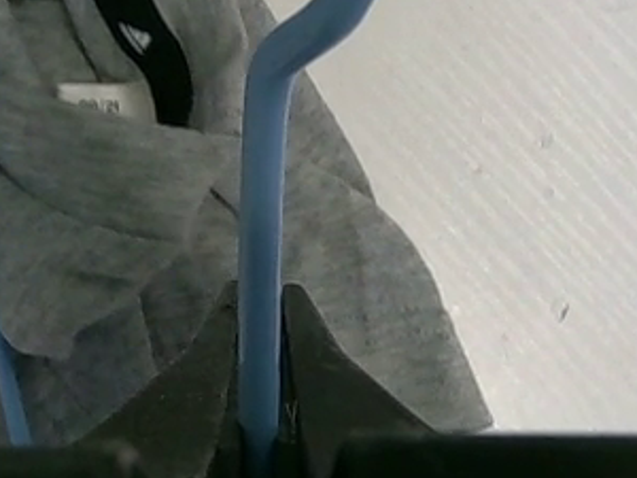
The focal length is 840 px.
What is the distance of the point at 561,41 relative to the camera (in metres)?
0.204

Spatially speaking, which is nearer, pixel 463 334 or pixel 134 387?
pixel 134 387

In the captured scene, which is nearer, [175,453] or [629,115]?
[175,453]

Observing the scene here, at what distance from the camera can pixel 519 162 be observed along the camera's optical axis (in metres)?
0.200

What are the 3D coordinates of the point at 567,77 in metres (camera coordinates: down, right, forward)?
(-0.040, 0.060, 0.204)

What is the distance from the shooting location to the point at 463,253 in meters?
0.196

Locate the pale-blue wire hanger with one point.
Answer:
(264, 198)

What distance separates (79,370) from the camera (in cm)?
17.1

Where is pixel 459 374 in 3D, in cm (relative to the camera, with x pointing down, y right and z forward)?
(2.8, 2.9, 17.7)

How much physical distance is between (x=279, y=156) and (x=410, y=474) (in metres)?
0.066

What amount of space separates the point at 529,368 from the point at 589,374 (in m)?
0.014

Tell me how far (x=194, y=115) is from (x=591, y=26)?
0.104m

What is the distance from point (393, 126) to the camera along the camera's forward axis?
19.6cm

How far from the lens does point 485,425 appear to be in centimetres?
18.6

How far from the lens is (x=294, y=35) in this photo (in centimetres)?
9.1

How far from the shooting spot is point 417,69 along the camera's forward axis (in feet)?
0.651

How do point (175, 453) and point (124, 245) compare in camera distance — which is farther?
point (124, 245)

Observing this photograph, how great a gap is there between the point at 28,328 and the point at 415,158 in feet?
0.309
